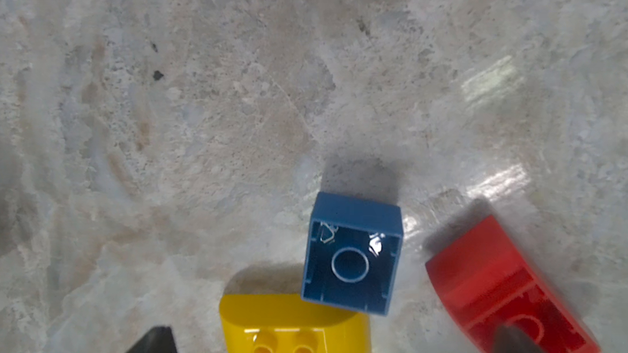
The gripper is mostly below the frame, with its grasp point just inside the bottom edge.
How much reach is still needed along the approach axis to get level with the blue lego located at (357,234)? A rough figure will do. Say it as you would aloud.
Five centimetres.
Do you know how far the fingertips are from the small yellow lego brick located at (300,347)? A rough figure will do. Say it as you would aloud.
Six centimetres.
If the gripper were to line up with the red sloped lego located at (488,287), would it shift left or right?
Right.
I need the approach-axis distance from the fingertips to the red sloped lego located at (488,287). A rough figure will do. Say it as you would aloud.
Four centimetres.
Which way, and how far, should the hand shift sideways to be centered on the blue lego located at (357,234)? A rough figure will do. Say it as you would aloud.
One centimetre right.
